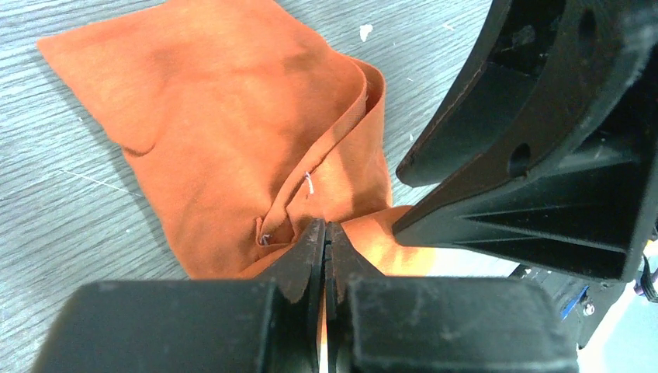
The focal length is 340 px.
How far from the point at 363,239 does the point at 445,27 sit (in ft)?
0.483

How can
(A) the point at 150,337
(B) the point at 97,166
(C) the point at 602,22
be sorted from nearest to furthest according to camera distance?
(A) the point at 150,337 < (C) the point at 602,22 < (B) the point at 97,166

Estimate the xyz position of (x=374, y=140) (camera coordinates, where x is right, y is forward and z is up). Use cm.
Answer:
(2.2, 16.1, 2.3)

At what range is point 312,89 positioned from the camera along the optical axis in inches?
6.24

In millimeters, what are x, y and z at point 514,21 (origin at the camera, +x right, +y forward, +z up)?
(54, 97, 49)

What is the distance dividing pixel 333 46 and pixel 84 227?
0.134 meters

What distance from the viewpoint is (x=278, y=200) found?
145mm

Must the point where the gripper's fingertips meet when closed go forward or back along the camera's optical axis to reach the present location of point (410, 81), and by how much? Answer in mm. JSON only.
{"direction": "forward", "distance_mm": 45}

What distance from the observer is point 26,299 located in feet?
0.368

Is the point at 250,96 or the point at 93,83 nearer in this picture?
the point at 93,83

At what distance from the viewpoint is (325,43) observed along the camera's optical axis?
6.26 inches

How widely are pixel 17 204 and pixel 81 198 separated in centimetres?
1.7

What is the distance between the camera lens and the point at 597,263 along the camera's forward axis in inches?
4.32

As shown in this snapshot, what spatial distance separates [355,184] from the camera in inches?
6.18

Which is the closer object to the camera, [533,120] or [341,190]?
[533,120]

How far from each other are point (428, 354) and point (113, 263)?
13.1 cm

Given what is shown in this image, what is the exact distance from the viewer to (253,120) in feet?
0.482

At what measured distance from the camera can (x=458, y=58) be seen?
0.699ft

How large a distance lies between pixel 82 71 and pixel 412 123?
0.513 ft

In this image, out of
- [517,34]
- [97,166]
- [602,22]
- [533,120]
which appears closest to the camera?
[602,22]

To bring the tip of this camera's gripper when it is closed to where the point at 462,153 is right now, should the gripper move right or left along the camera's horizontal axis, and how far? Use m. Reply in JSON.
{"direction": "right", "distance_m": 0.060}

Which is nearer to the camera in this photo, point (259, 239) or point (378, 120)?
point (259, 239)

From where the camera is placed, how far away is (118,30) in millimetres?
120

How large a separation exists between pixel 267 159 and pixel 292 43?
0.054 meters

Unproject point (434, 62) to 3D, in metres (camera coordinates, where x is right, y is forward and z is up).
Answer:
(0.064, 0.203, 0.077)

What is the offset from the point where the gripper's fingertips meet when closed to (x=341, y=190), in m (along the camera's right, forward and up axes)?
(0.008, 0.005, 0.017)

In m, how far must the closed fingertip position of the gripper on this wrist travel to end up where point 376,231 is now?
0.024
